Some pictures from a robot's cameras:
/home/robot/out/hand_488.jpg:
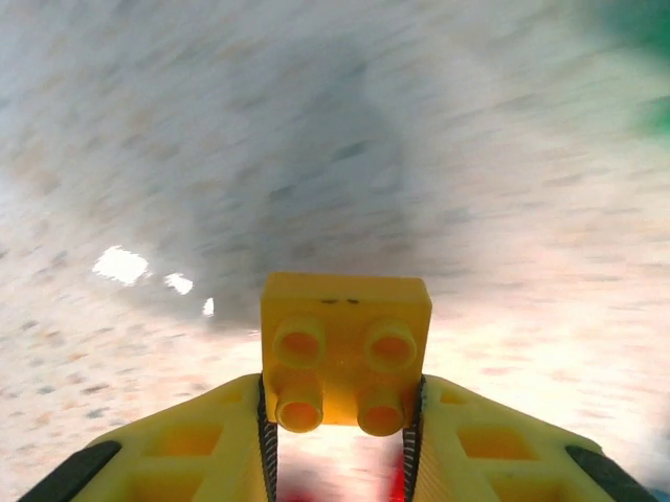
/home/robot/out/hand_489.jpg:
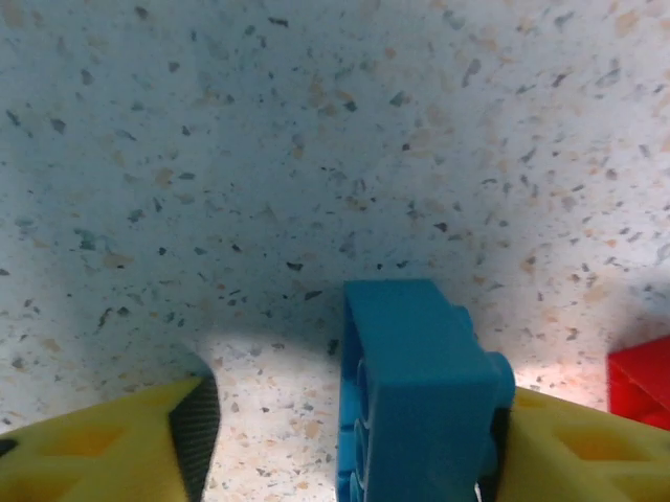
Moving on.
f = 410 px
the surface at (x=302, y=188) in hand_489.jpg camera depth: 7.7 cm
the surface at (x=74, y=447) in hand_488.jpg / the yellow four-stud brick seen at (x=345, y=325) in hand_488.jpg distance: 9.6 cm
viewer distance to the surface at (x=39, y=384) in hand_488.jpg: 10.8 cm
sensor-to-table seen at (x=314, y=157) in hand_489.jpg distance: 7.5 cm
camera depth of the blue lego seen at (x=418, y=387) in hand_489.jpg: 5.9 cm
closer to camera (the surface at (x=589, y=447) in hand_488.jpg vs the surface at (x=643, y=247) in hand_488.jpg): the surface at (x=589, y=447) in hand_488.jpg
